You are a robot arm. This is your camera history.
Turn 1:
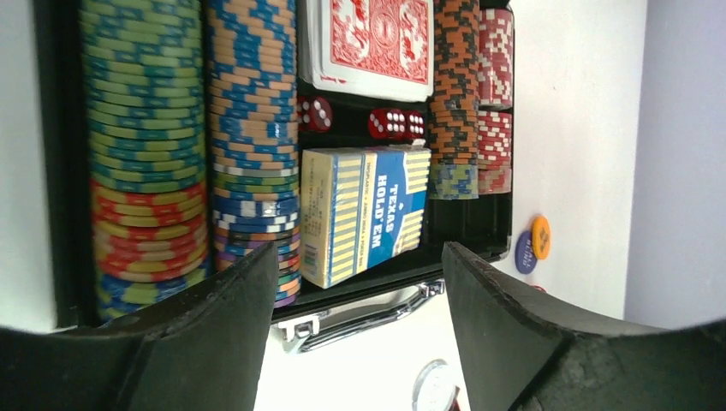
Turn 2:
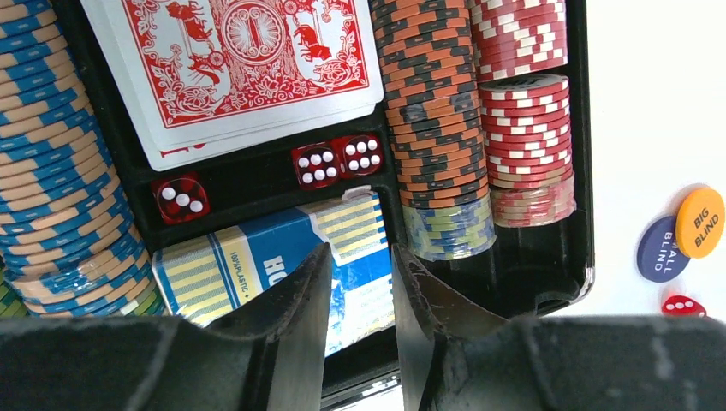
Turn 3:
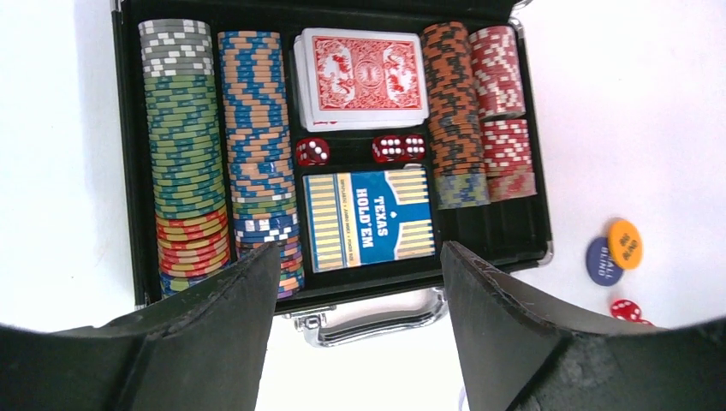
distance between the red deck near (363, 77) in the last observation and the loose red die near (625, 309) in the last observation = 325 mm
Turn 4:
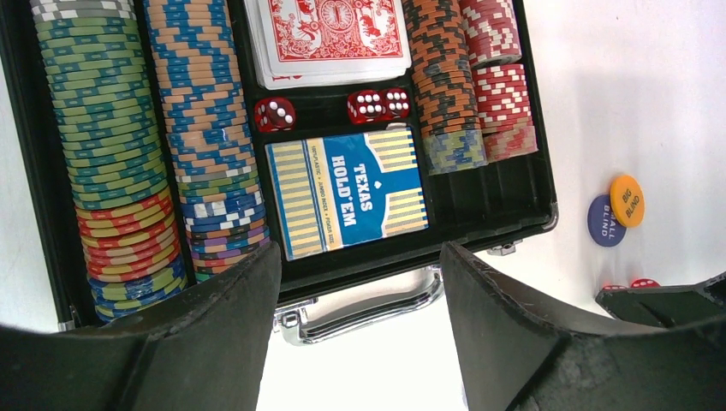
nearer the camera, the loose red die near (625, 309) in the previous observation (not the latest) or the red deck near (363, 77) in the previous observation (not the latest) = the red deck
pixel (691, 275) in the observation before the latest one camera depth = 398 mm
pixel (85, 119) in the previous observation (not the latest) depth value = 230 mm
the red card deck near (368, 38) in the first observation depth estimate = 208 mm
